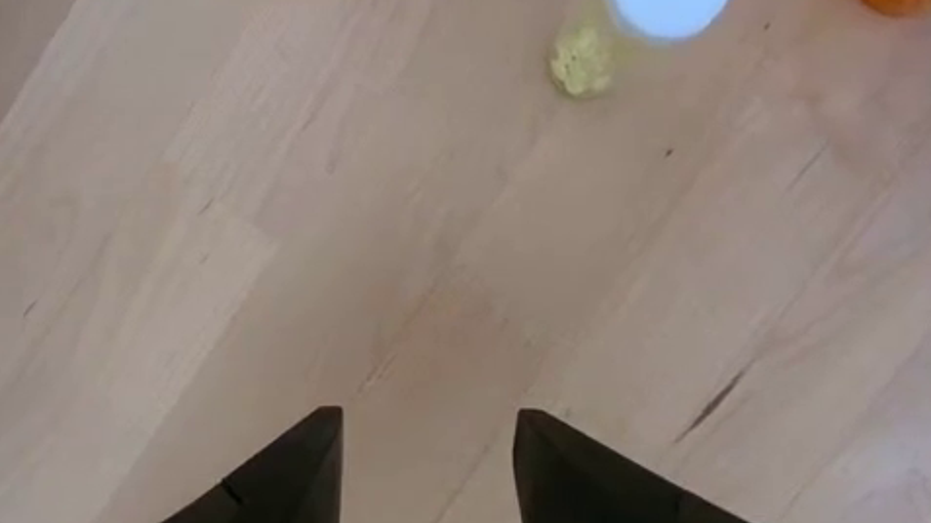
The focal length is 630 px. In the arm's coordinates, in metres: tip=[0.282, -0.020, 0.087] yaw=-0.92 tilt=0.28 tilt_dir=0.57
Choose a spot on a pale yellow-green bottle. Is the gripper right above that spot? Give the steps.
Pale yellow-green bottle: pixel (643, 12)
Going straight down, the gripper lands at: (398, 371)
Gap right in the picture ≈ 0.050 m
Gap up in the picture ≈ 0.085 m
Picture right, in the arm's axes = (cos(yaw), sin(yaw)) = (cos(-0.92), sin(-0.92)) = (0.606, -0.796)
Picture up, in the arm's axes = (-sin(yaw), cos(yaw)) = (0.796, 0.606)
Move = gap right × picture right + gap up × picture up = 0.050 × (0.606, -0.796) + 0.085 × (0.796, 0.606) = (0.098, 0.012) m
Goal = tip + move = (0.282, -0.020) + (0.098, 0.012) = (0.380, -0.008) m
Distance to move = √(0.098² + 0.012²) = 0.099 m
Lined up (within 0.02 m)? 0.099 ≥ 0.02, so no
